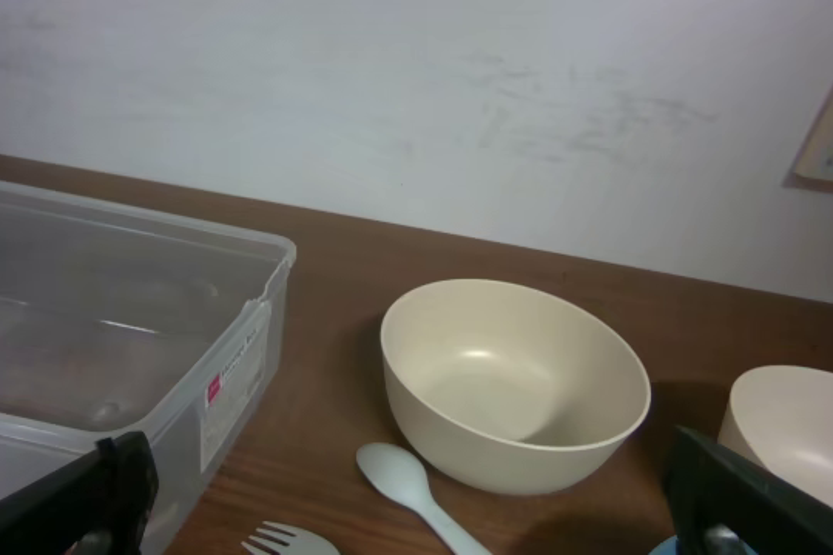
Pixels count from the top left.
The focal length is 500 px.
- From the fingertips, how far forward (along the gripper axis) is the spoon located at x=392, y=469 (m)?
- Around 0.148 m to go.
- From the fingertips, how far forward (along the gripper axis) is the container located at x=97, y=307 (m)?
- Around 0.262 m to go.
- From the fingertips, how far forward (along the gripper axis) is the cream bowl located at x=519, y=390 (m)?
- Around 0.235 m to go.
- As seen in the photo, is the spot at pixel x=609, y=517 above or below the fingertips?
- In the photo, the spot at pixel x=609, y=517 is below the fingertips.
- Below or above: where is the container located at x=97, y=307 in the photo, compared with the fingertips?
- The container located at x=97, y=307 appears above the fingertips in the photo.
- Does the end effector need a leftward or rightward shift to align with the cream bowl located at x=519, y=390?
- Right, I think.
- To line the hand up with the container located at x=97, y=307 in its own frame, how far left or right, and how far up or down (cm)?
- Go 23.0 cm left and 10.9 cm down.
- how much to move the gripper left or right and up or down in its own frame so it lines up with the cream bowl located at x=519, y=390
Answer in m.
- Go 0.090 m right and 0.164 m down.
